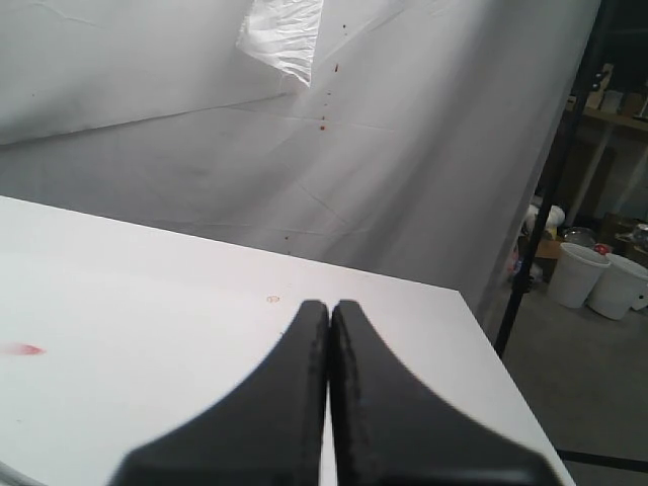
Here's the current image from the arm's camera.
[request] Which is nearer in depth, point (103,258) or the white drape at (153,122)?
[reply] point (103,258)
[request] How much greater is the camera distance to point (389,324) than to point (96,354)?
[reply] approx. 18.2 cm
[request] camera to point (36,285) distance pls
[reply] approx. 51.3 cm
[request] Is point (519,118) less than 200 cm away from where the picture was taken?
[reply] yes
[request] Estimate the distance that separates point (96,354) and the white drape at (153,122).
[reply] approx. 57.2 cm
